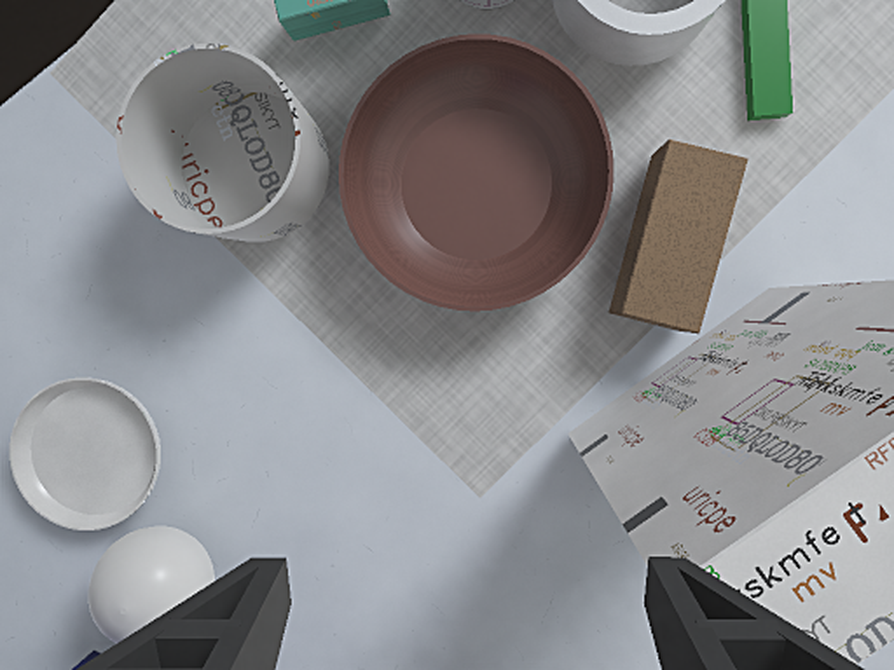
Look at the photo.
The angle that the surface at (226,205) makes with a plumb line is 90°.
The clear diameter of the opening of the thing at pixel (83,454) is 9.0 cm.
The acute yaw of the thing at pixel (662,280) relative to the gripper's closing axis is 75°.
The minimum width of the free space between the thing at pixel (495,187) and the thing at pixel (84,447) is 16.6 cm.
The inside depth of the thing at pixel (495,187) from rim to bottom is 3.5 cm.
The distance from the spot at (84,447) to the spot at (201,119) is 21.2 cm.
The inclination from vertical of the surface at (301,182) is 1°.
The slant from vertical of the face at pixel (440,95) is 53°.
